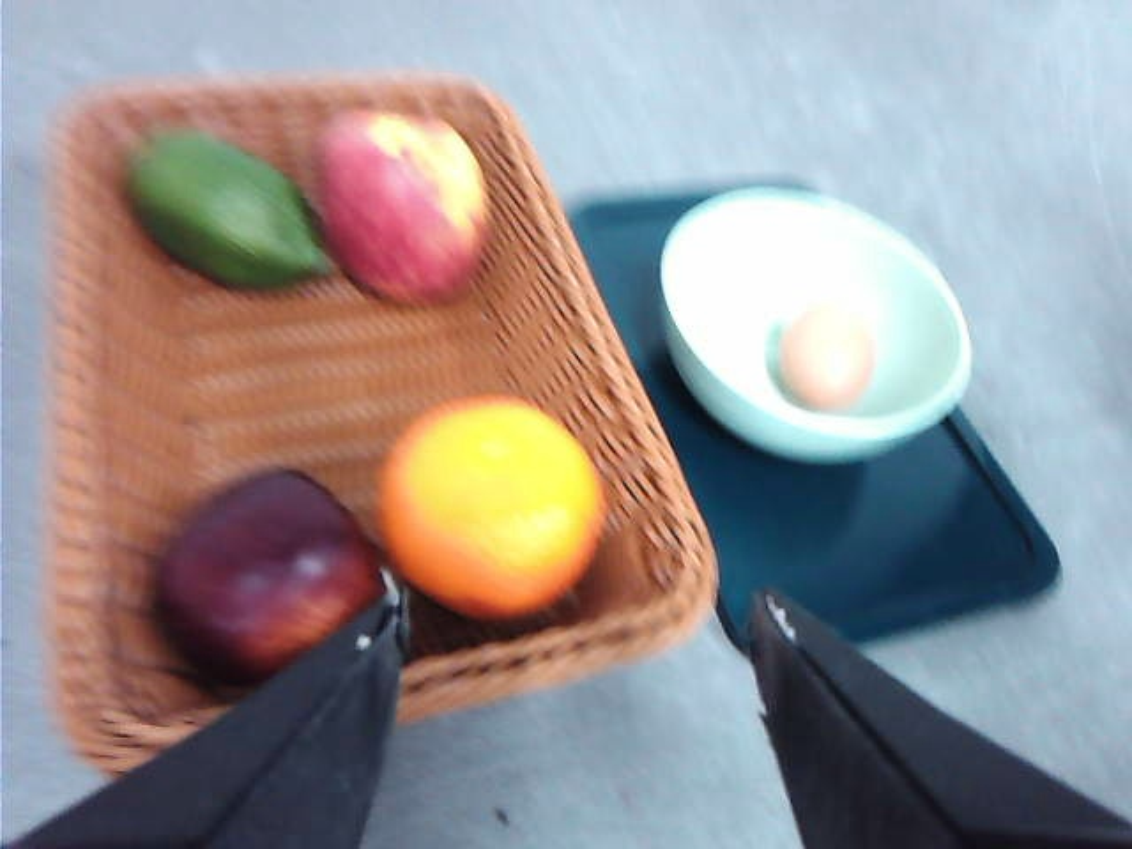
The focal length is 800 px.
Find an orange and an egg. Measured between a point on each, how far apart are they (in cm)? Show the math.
Orange: pixel (489, 490), depth: about 25.8 cm
Egg: pixel (826, 352), depth: about 39.0 cm
Gap in the image plane: about 15.8 cm
Depth gap = 39.0 - 25.8 = 13.2 cm
Distance = sqrt(gap in the image plane^2 + depth gap^2) = sqrt(15.8^2 + 13.2^2) = 20.6 cm
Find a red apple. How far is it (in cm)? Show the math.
Position in the image: (402, 198)
Edges: (403, 115), (403, 299)
Span in the image = 299 - 115 = 184 px
True span: about 7.9 cm
Depth = focal length * true span / span in the image = 800 * 7.9 / 184 = 34.3 cm
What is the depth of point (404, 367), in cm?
35.9
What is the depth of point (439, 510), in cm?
25.7
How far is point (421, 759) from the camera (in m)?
0.276
